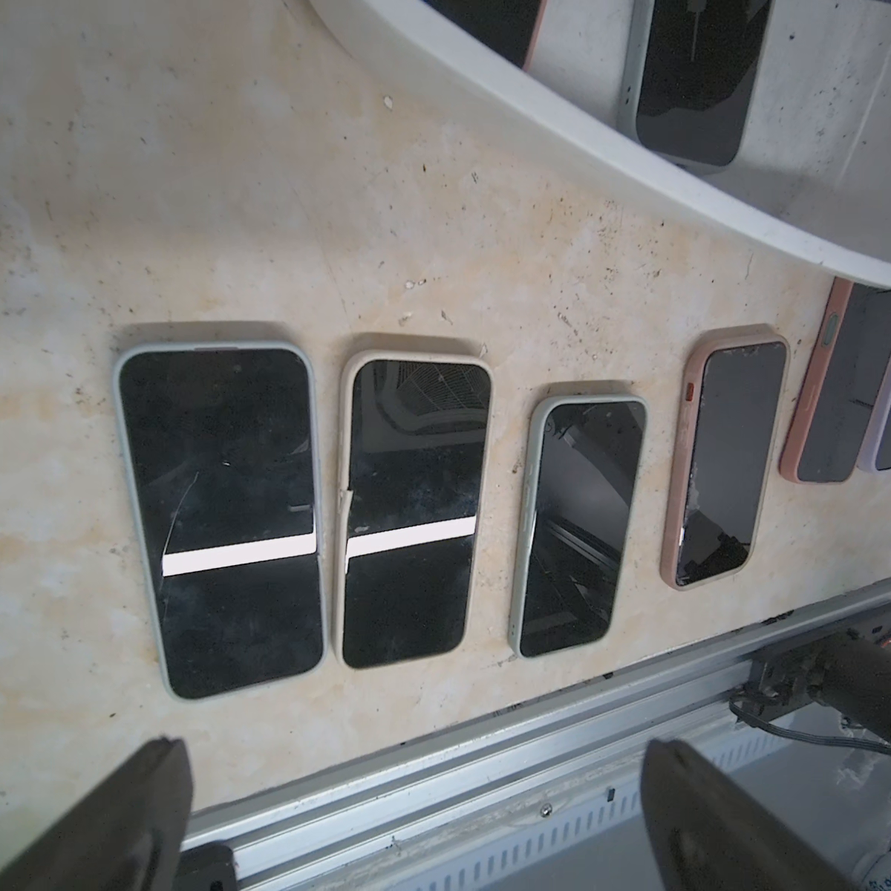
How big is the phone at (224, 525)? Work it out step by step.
True size ≈ 14.6 cm
Edge pixels: (211, 344), (236, 689)
Apparent size = √((236 - 211)² + (689 - 344)²) = 346 px
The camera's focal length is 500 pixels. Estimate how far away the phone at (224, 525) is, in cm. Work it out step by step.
Distance = focal length · true size / apparent size = 500 · 14.6 / 346 = 21.1 cm
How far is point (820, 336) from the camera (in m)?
0.326
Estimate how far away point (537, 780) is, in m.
0.337
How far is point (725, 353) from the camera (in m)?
0.287
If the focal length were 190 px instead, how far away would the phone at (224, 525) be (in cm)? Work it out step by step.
Distance = focal length · true size / apparent size = 190 · 14.6 / 346 = 8.0 cm
